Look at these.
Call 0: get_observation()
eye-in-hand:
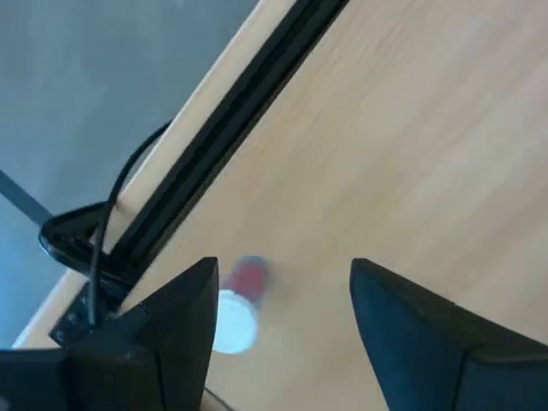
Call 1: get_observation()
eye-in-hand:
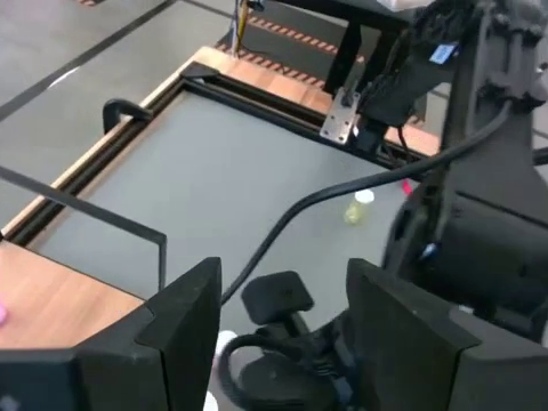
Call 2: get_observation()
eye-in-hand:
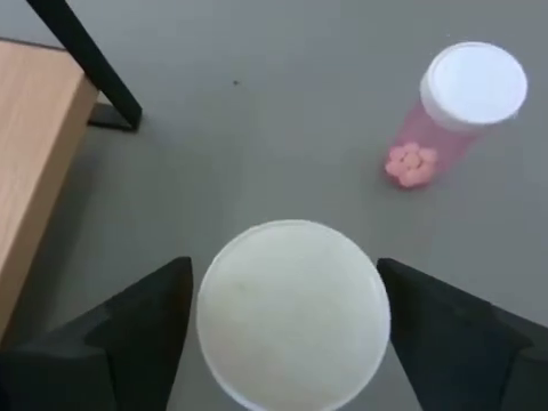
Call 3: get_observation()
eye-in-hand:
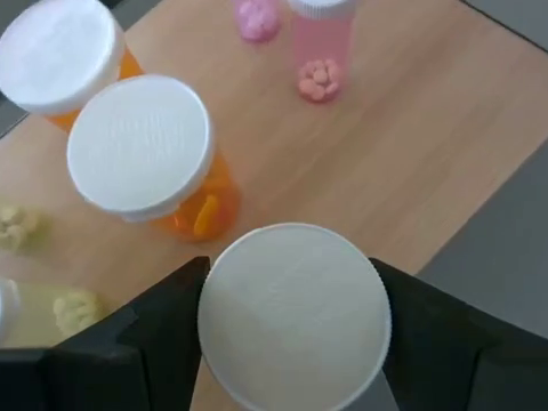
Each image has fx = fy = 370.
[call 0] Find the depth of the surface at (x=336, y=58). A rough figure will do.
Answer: about 19 cm
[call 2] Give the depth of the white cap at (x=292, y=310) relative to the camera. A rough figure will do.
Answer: about 8 cm
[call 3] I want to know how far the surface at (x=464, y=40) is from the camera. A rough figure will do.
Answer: about 19 cm
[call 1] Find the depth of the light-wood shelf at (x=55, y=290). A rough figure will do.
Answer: about 38 cm
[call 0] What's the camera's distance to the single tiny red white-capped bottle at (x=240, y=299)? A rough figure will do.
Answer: about 16 cm
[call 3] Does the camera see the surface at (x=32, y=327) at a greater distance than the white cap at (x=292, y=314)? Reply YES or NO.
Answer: YES
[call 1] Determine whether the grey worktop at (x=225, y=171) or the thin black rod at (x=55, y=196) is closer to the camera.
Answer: the thin black rod
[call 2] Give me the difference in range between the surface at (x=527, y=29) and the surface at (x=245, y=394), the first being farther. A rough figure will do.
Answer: about 11 cm
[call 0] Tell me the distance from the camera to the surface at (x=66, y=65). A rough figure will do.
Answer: about 106 cm
